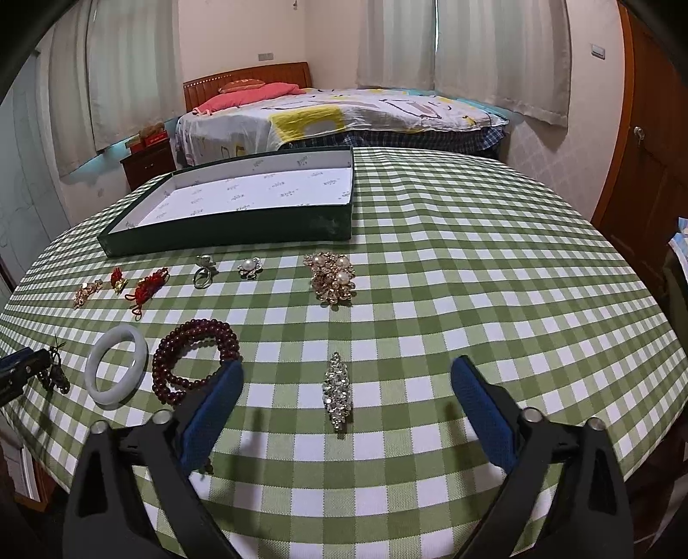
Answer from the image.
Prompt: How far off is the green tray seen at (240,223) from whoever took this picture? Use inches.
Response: I'd estimate 8.5 in.

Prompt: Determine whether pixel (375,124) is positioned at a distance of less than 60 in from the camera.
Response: Yes

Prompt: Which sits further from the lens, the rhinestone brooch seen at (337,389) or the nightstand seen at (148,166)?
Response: The nightstand sits farther back.

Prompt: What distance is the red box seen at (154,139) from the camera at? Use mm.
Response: Depth: 1463 mm.

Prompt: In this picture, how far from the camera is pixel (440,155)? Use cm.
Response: It's about 50.2 cm away.

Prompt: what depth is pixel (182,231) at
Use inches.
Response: About 8.7 in.

